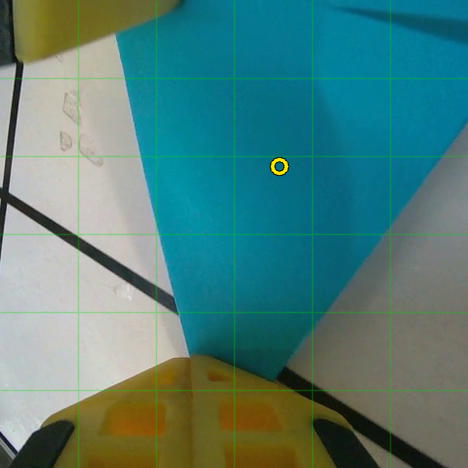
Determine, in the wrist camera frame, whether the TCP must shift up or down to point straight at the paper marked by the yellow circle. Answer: up
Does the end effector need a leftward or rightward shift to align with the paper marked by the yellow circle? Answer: right
